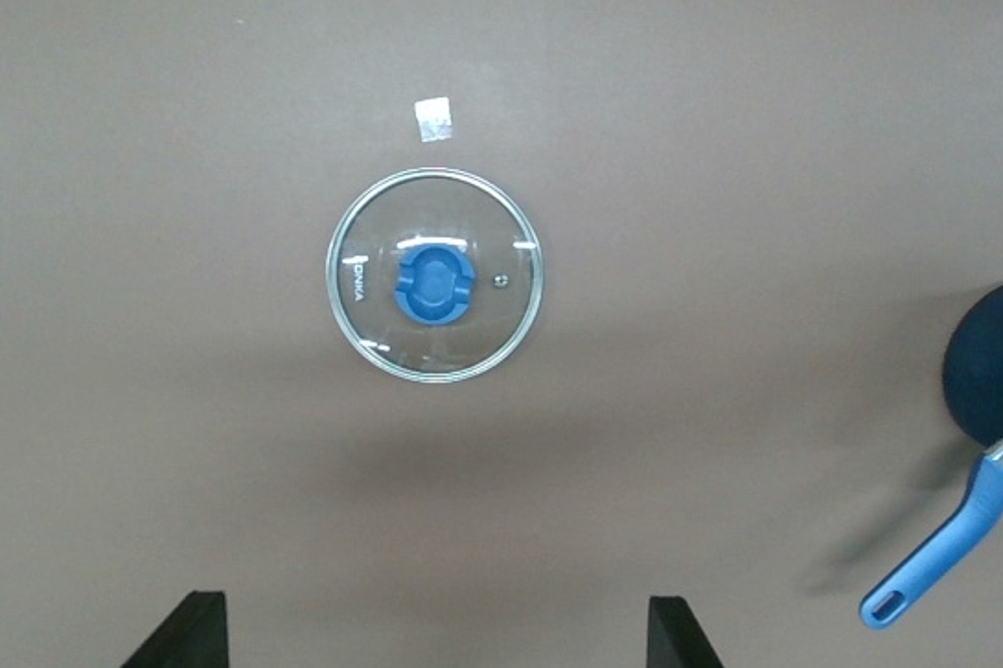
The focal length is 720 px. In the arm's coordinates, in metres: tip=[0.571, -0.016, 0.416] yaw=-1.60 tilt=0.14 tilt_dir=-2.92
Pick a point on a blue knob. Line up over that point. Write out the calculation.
Blue knob: at (433, 293)
Where the gripper would land: (454, 311)
Offset right in the image ≈ -0.015 m
Offset up in the image ≈ 0.014 m
Image right, in the arm's axes = (cos(yaw), sin(yaw)) = (cos(-1.60), sin(-1.60)) = (-0.029, -1.000)
Image up, in the arm's axes = (-sin(yaw), cos(yaw)) = (1.000, -0.029)
Move = offset right * image right + offset up * image up = -0.015 * (-0.029, -1.000) + 0.014 * (1.000, -0.029) = (0.014, 0.015) m
Goal = tip + move = (0.571, -0.016) + (0.014, 0.015) = (0.585, -0.001) m
Distance to move = sqrt(0.014^2 + 0.015^2) = 0.021 m
Lined up before the move (within 0.02 m)? 0.021 >= 0.02, so no
